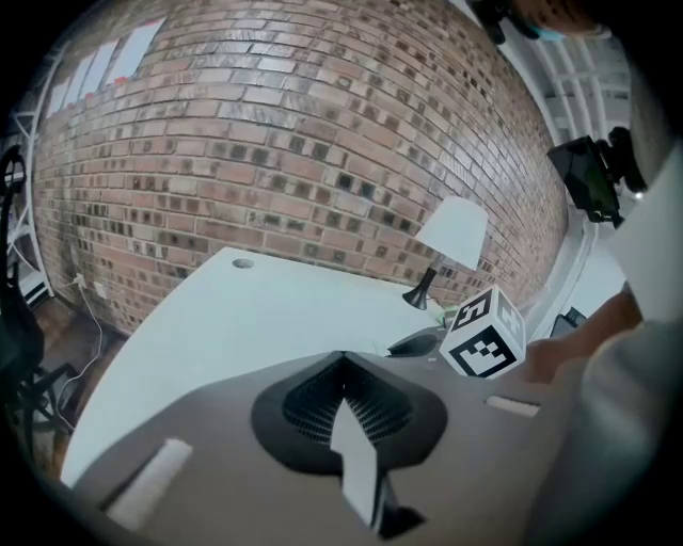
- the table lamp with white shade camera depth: 37 centimeters
